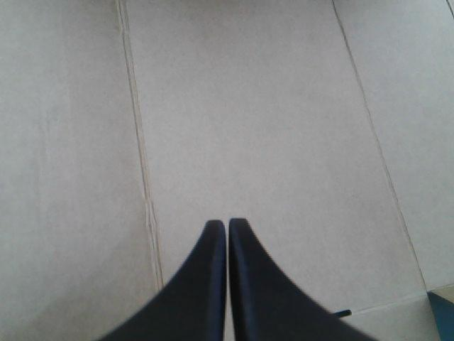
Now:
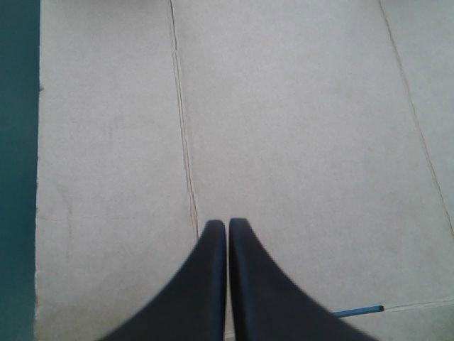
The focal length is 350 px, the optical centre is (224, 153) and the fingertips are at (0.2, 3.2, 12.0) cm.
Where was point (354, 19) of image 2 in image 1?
[313, 22]
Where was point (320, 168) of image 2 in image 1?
[288, 171]
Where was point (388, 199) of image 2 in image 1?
[351, 202]
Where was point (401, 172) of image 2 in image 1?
[361, 175]
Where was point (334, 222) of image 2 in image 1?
[302, 227]
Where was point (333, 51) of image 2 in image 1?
[295, 52]
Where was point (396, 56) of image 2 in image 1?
[352, 62]
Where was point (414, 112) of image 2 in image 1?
[370, 117]
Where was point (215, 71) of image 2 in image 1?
[174, 60]
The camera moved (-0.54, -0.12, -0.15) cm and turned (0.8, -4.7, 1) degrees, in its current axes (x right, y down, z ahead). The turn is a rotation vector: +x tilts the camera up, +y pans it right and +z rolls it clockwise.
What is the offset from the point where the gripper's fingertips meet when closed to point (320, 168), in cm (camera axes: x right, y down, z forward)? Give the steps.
In image 1: (288, 171)
Lens distortion: small
Corrected for the turn = (288, 171) rotated by (-0.8, 4.7, -1) degrees = (319, 175)
Shift in y = 175 - 168 = 7 px, too small to triangulate
Depth by eye ≈ 26.4 cm
Right of the camera = (x - centre x) * depth / focal length = (320 - 224) * 26.4 / 350 = 7.2 cm
Down from the camera = (y - centre y) * depth / focal length = (168 - 153) * 26.4 / 350 = 1.1 cm
Offset = (right, down, depth) - fingertips = (7.2, 1.1, 26.4) - (0.2, 3.2, 12.0) = (7.0, -2.1, 14.4) cm
Would the fingertips close on that exact spot? no
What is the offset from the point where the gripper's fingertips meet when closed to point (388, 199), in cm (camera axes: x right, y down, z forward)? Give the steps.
In image 1: (351, 202)
Lens distortion: small
Corrected for the turn = (351, 202) rotated by (-0.8, 4.7, -1) degrees = (386, 206)
Shift in y = 206 - 199 = 7 px, too small to triangulate
Depth by eye ≈ 25.8 cm
Right of the camera = (x - centre x) * depth / focal length = (388 - 224) * 25.8 / 350 = 12.1 cm
Down from the camera = (y - centre y) * depth / focal length = (199 - 153) * 25.8 / 350 = 3.4 cm
Offset = (right, down, depth) - fingertips = (12.1, 3.4, 25.8) - (0.2, 3.2, 12.0) = (11.9, 0.2, 13.8) cm
Would the fingertips close on that exact spot? no
